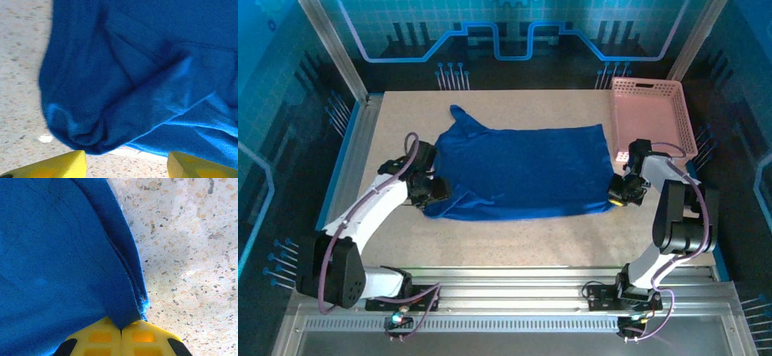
How much must you move, and which ways, to put your fingers on the bunched cloth at column 149, row 75? Give it in cm.
Answer:
2.3cm to the right / 2.0cm up / 9.3cm forward
